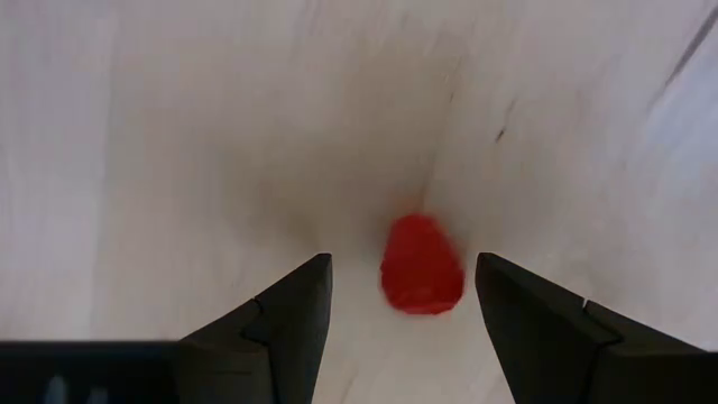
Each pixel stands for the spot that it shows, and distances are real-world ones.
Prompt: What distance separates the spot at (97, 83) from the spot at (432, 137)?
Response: Around 9.1 centimeters

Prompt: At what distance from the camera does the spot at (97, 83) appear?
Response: Around 9.6 centimeters

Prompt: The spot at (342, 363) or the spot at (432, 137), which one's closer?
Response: The spot at (432, 137)

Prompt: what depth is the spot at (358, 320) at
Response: Around 11.7 centimeters

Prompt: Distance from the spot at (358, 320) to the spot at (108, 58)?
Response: Around 10.2 centimeters

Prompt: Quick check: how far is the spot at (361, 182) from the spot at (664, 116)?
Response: Around 8.4 centimeters

